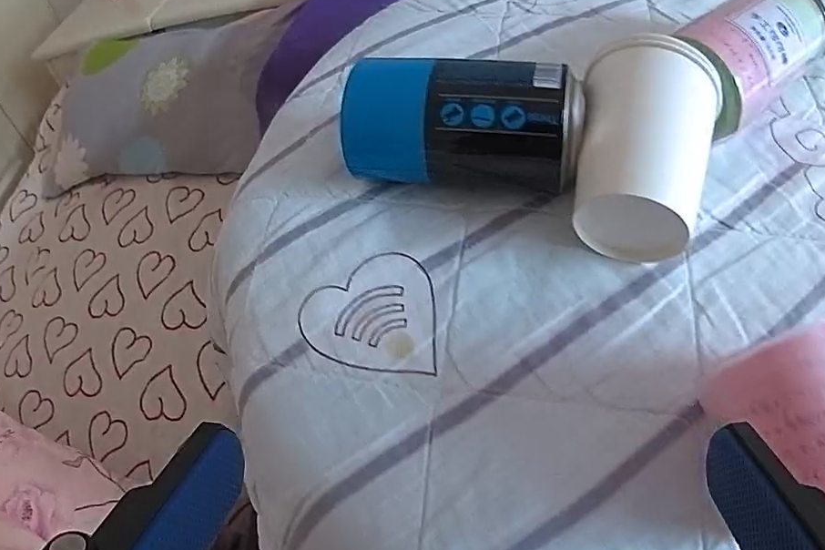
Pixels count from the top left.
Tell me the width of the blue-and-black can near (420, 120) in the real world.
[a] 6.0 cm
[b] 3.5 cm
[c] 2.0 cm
[a] 6.0 cm
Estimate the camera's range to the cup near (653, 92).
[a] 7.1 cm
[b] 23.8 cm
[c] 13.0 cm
[b] 23.8 cm
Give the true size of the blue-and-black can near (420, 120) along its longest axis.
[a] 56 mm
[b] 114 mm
[b] 114 mm
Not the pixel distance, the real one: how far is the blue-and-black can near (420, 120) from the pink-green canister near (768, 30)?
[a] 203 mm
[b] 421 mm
[a] 203 mm
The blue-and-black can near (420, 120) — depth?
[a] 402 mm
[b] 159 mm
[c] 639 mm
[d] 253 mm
[d] 253 mm
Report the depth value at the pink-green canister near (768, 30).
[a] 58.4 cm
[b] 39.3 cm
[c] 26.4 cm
[c] 26.4 cm
